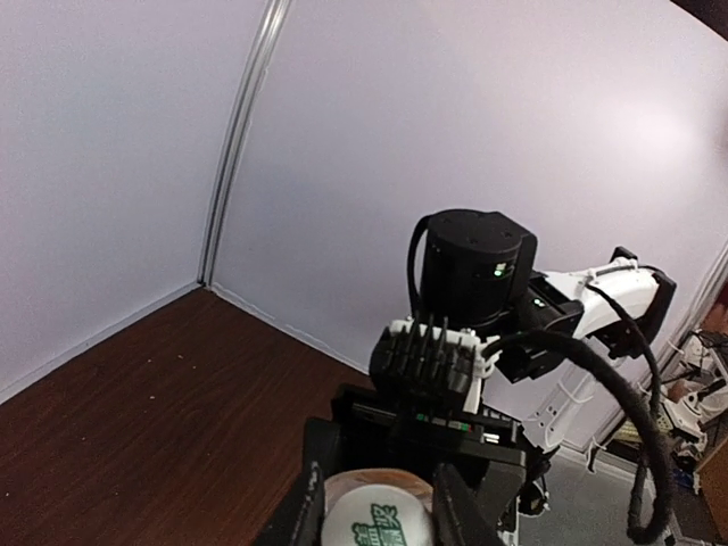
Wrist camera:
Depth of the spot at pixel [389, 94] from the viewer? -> ~65.3 centimeters.
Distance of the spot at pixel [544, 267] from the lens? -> ~66.9 centimeters.
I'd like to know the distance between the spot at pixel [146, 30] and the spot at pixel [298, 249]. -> ~52.5 centimeters.
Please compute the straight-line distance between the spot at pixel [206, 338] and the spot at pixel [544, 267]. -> ~66.0 centimeters.
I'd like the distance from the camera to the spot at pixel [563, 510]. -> ~58.4 centimeters.
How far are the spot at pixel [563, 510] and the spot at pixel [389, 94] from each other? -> ~85.4 centimeters.
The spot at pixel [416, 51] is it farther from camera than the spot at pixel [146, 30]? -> Yes.
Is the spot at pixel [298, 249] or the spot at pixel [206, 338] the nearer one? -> The spot at pixel [206, 338].
